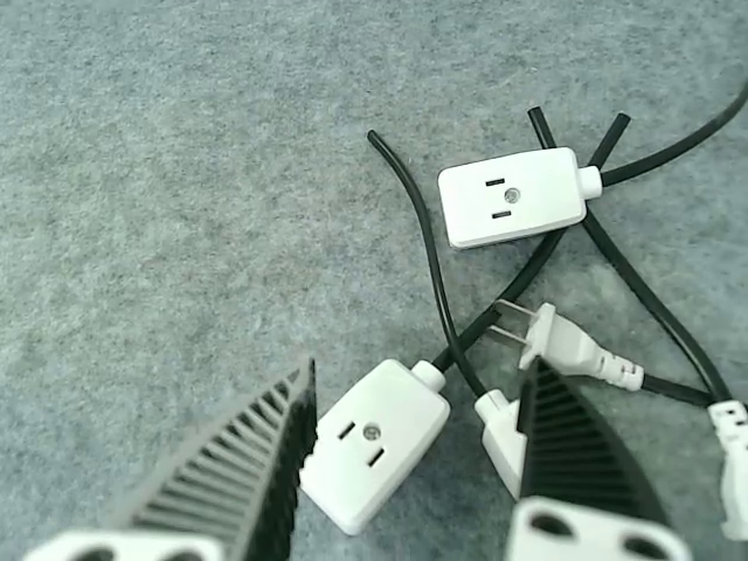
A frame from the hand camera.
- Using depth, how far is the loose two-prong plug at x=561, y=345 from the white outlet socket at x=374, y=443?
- 2.8 inches
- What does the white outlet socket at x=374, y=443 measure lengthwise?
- 2.2 inches
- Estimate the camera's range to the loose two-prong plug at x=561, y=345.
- 7.0 inches
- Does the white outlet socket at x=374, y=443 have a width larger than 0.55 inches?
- yes
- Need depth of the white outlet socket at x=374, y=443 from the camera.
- 6.3 inches
